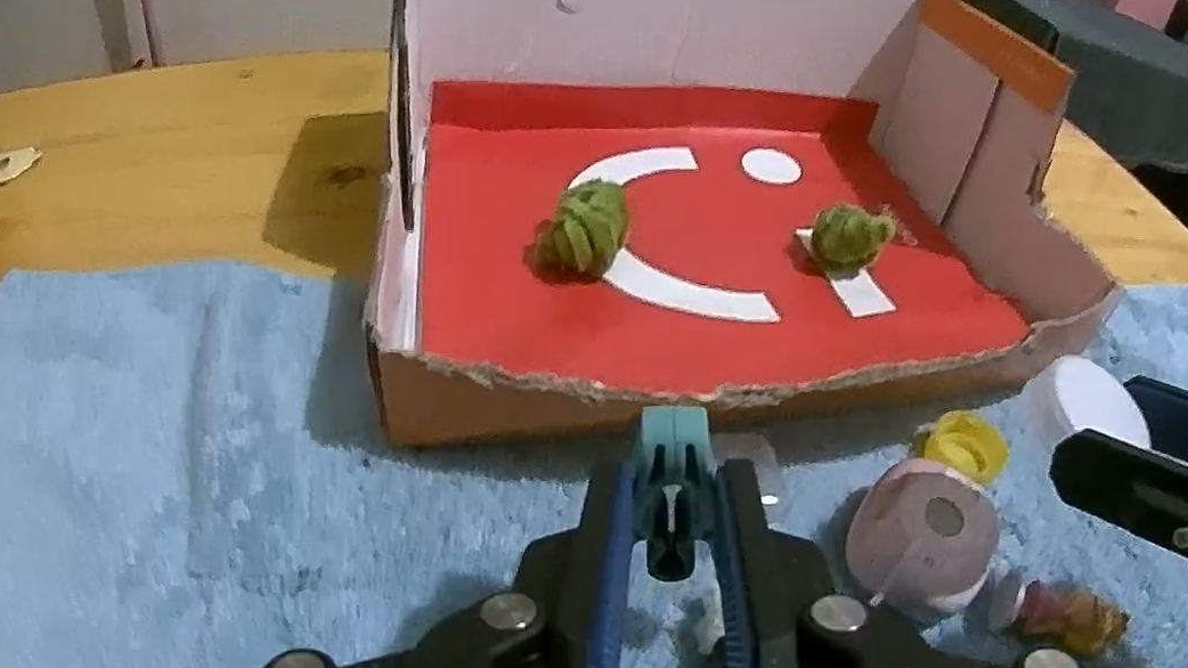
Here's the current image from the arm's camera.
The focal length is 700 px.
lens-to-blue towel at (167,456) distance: 7.0 inches
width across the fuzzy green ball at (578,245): 1.2 inches
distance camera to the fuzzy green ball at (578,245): 10.2 inches
